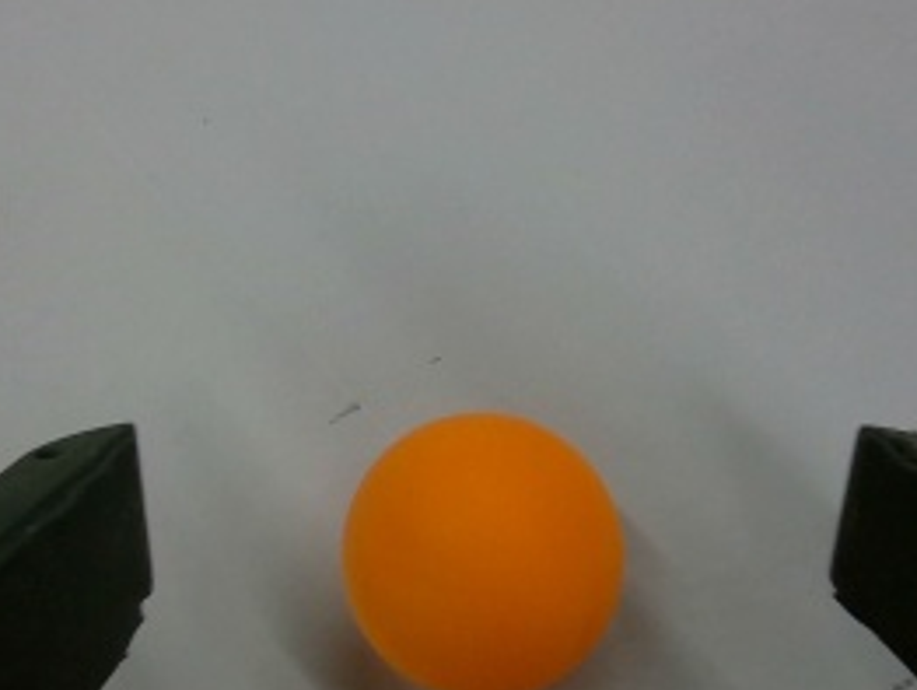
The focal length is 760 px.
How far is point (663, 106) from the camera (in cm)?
16.7
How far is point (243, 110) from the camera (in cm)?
16.4
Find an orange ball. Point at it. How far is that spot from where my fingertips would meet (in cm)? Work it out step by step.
Where the fingertips would meet: pixel (486, 453), depth: about 11.2 cm
Orange ball: pixel (481, 523), depth: about 9.2 cm
Forward = object depth - fingertip depth = 9.2 - 11.2 = -2.0 cm
Right of the fingertips: about -0.2 cm
Down from the fingertips: about 0.7 cm
Distance = sqrt(forward^2 + right^2 + down^2) = sqrt((-2.0)^2 + (-0.2)^2 + 0.7^2) = 2.1 cm
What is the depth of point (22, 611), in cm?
6.5
